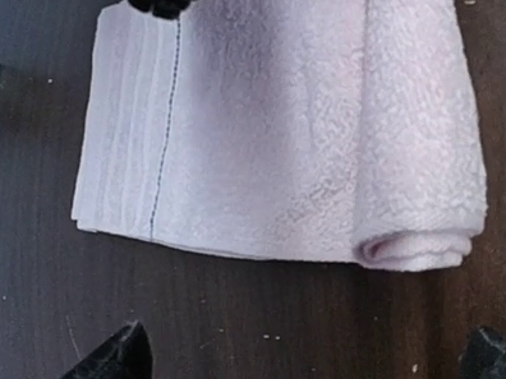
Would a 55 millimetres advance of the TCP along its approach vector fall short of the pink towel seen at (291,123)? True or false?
True

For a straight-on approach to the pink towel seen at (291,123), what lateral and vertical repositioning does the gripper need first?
Left: 6 millimetres, up: 18 millimetres

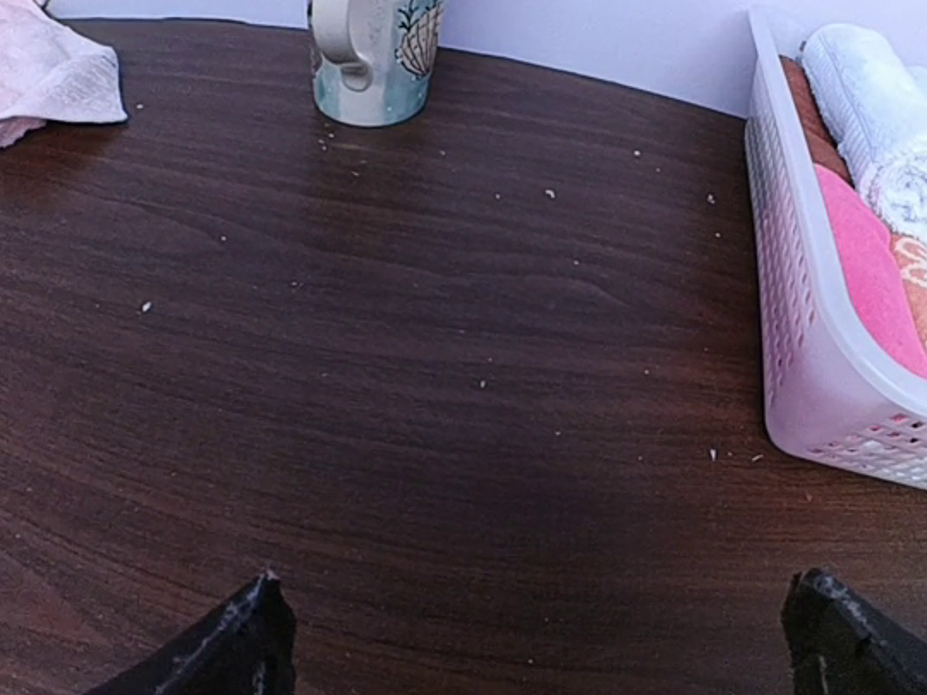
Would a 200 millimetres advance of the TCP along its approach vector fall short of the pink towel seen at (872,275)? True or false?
False

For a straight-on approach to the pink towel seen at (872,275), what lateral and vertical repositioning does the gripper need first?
Right: 149 millimetres, up: 8 millimetres

